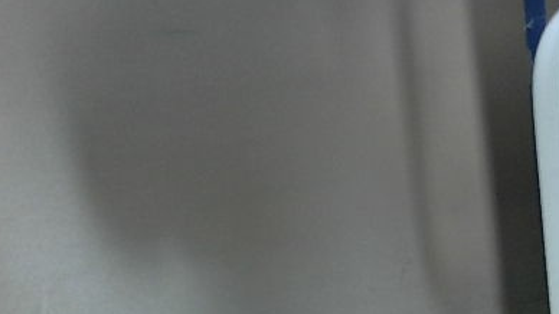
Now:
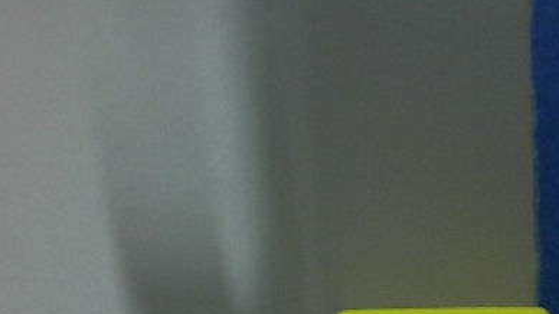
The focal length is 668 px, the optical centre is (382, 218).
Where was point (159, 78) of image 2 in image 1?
out of view
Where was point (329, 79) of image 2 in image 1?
out of view
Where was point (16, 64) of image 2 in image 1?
out of view
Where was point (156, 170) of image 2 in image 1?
out of view
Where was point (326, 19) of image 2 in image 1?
out of view
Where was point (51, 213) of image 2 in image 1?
out of view
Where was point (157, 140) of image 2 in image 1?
out of view
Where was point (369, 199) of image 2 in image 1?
out of view
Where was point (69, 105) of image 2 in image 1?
out of view
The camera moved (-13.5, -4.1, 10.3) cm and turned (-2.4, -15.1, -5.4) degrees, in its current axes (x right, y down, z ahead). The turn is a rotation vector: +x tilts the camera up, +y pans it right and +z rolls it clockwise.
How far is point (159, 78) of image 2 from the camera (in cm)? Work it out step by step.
Match in image 1: out of view, so can't triangulate
Estimated depth ≈ 15.1 cm
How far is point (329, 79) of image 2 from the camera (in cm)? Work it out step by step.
Match in image 1: out of view, so can't triangulate
Estimated depth ≈ 15.2 cm
